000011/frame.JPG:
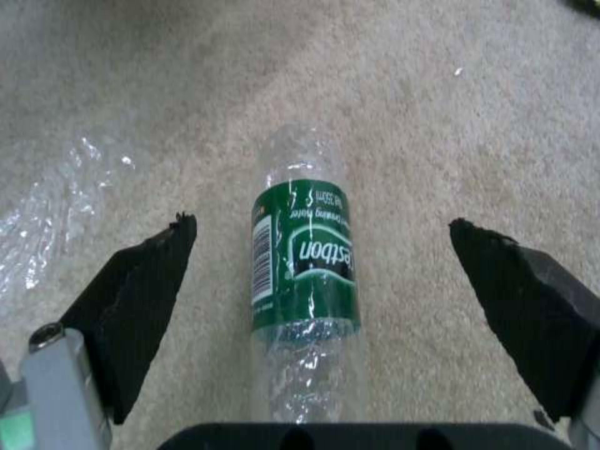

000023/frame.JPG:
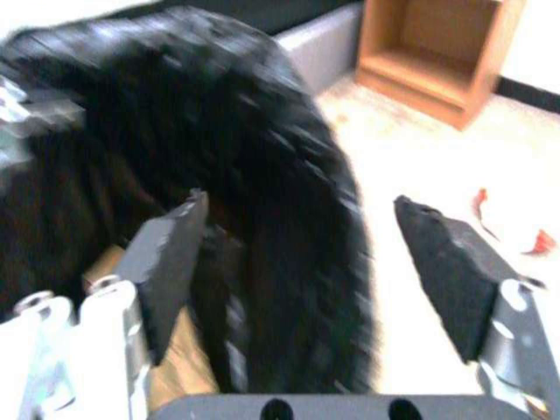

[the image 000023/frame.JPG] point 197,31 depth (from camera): 18.1 cm.
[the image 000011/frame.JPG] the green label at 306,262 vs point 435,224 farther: Point 435,224.
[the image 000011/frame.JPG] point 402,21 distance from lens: 31.1 cm.
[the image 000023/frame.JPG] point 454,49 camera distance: 105.9 cm.
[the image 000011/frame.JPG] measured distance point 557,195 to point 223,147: 27.3 cm.
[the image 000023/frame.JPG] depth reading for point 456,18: 102.0 cm.
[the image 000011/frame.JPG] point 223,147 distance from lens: 23.3 cm.
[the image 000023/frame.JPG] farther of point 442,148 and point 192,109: Point 442,148.
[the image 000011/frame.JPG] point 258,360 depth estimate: 14.3 cm.
